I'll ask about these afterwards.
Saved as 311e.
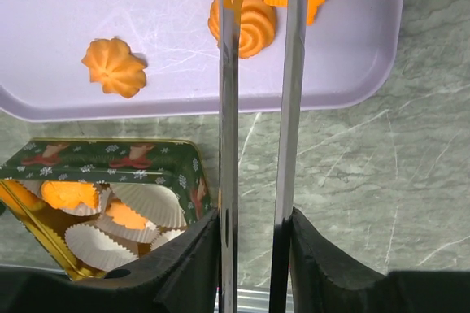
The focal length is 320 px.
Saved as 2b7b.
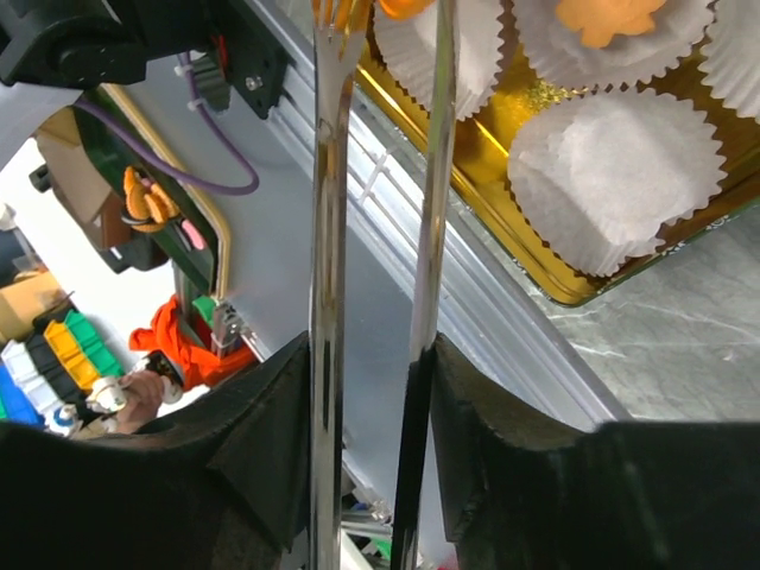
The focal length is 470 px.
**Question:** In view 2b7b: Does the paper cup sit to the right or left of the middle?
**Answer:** right

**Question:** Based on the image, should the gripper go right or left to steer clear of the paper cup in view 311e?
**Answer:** right

